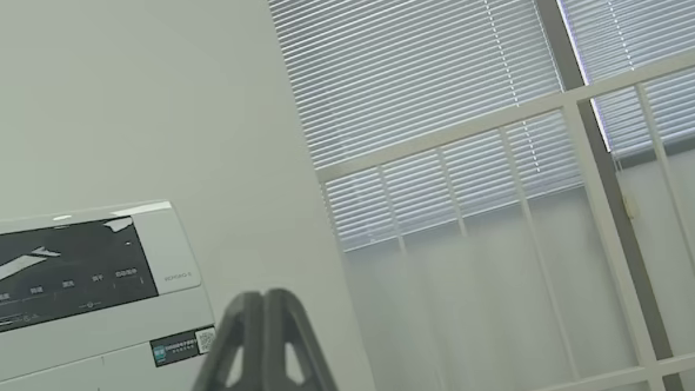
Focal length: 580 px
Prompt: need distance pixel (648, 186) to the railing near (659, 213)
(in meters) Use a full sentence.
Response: A string stretched from pixel (648, 186) to the railing near (659, 213) would measure 0.09 meters.

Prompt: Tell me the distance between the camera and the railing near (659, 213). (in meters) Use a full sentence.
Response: The distance between the lens and the railing near (659, 213) is 1.84 meters.

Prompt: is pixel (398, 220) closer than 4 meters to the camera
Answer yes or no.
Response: yes

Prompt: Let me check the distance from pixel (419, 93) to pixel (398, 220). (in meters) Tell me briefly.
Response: Pixel (419, 93) and pixel (398, 220) sit about 0.42 meters from each other.

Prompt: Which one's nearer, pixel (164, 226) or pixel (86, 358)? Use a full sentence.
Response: The nearer to the camera, of pixel (164, 226) and pixel (86, 358), is pixel (86, 358).

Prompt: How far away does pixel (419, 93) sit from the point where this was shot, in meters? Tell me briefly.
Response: Measured from the camera, pixel (419, 93) is 1.96 meters away.

